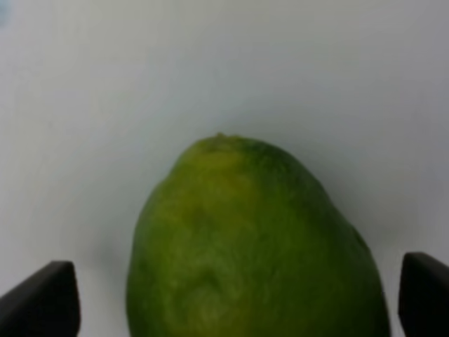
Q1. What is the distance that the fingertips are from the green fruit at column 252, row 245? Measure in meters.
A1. 0.039 m

